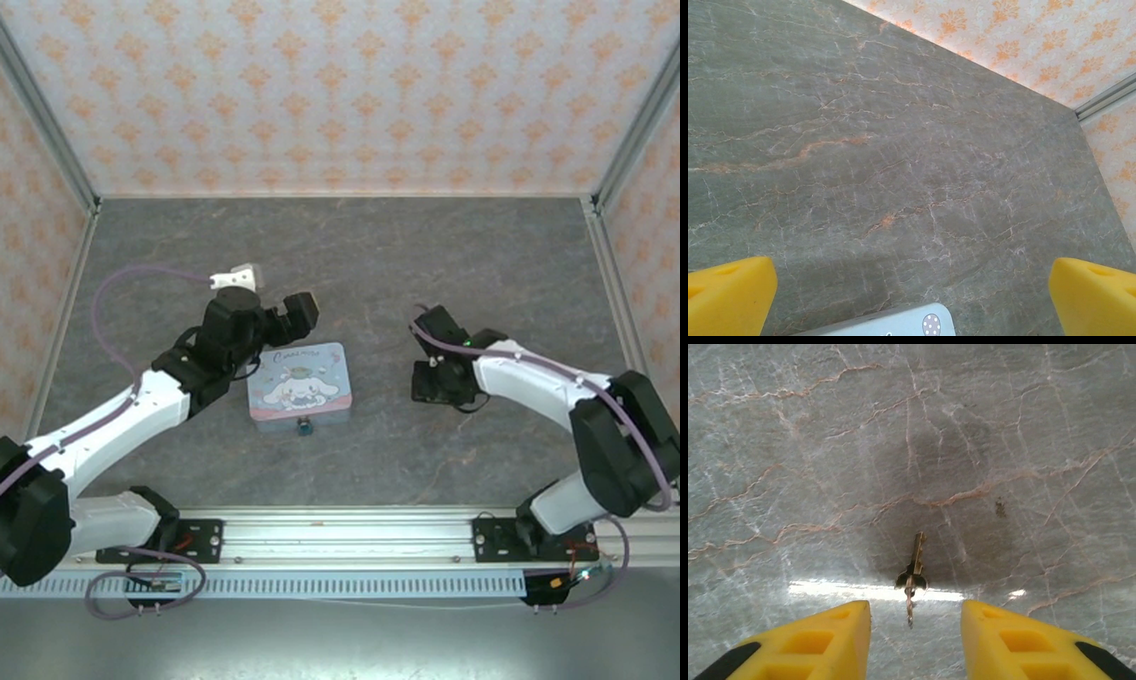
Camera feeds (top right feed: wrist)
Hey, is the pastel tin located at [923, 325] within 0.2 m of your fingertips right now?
yes
